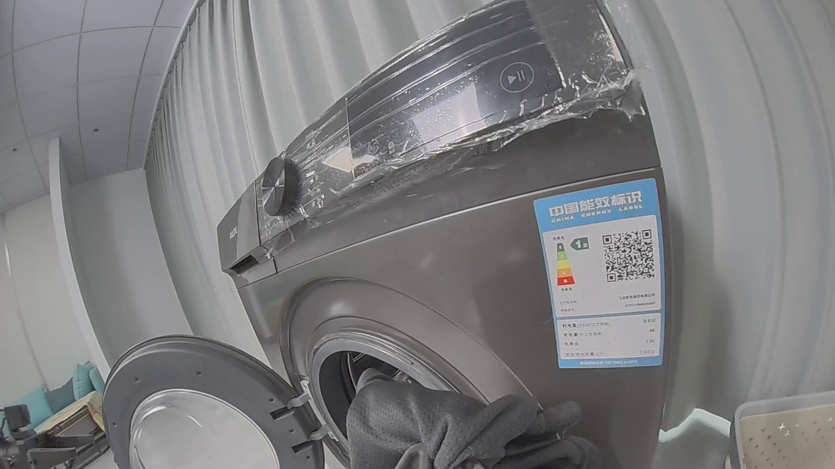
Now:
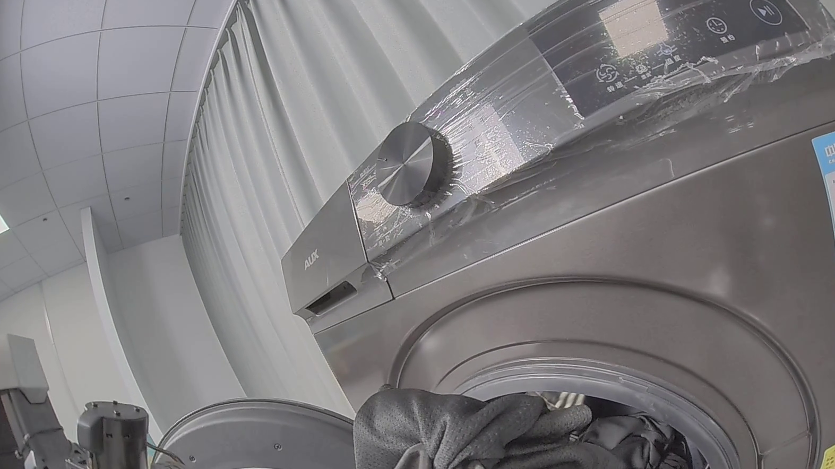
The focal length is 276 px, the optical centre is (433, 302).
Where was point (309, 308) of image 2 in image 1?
[232, 269]
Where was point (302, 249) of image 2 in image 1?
[228, 224]
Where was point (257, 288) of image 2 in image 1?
[212, 232]
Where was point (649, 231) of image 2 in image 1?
[397, 257]
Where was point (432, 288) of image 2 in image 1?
[296, 270]
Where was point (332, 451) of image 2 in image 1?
[239, 381]
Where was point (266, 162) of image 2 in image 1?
[233, 111]
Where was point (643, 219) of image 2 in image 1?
[393, 250]
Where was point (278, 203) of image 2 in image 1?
[239, 153]
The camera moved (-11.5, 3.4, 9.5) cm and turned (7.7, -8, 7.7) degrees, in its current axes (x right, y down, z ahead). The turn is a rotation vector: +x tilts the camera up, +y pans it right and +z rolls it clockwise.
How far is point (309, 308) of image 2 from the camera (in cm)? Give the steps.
Same point in image 1: (232, 269)
Lens distortion: too large to triangulate
Estimated depth: about 35.6 cm
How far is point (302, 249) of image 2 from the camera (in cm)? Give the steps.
Same point in image 1: (228, 224)
Lens distortion: too large to triangulate
Estimated depth: about 32.6 cm
